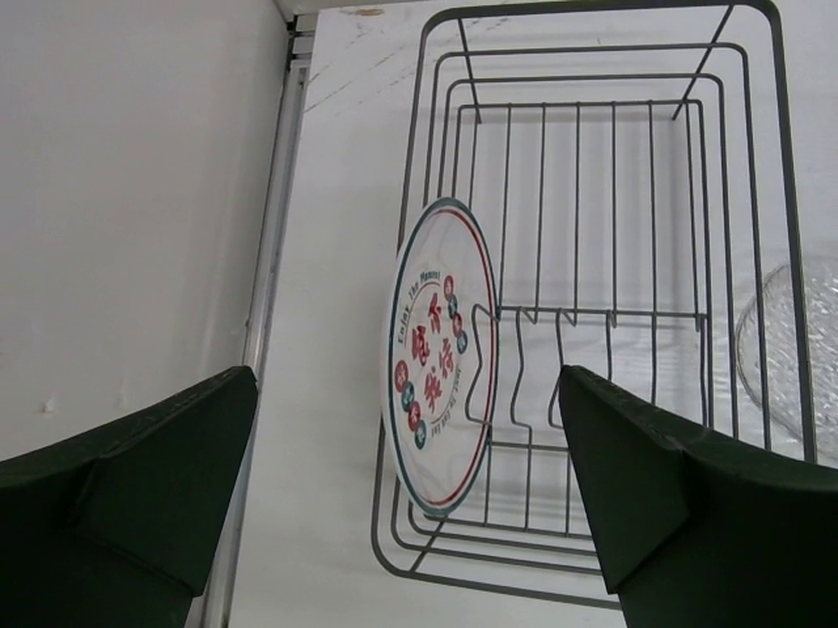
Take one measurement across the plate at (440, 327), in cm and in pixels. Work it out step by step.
Real size ≈ 18.3 cm
Opposite edges: (433, 514), (446, 199)
Size in pixels = √((446 - 433)² + (514 - 199)²) = 315 px
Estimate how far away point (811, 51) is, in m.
0.45
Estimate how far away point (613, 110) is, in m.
0.46
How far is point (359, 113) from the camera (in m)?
0.51
